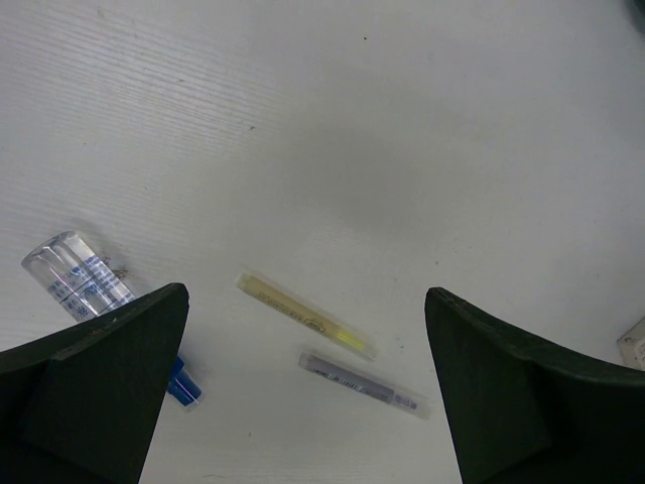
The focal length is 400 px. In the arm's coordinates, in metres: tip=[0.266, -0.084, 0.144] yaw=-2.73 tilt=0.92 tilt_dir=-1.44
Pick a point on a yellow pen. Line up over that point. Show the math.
Yellow pen: pixel (254, 286)
Spot straight below the gripper: (246, 269)
Offset right in the image: about 0.005 m
Offset up in the image: about -0.012 m
Image right, in the arm's axes = (cos(yaw), sin(yaw)) = (cos(-2.73), sin(-2.73)) = (-0.916, -0.400)
Image up, in the arm's axes = (-sin(yaw), cos(yaw)) = (0.400, -0.916)
Move = offset right * image right + offset up * image up = 0.005 * (-0.916, -0.400) + (-0.012) * (0.400, -0.916) = (-0.009, 0.009) m
Goal = tip + move = (0.266, -0.084) + (-0.009, 0.009) = (0.257, -0.075) m
Distance to move = sqrt((-0.009)^2 + 0.009^2) = 0.013 m
Already lined up (within 0.02 m)? 0.013 < 0.02, so yes
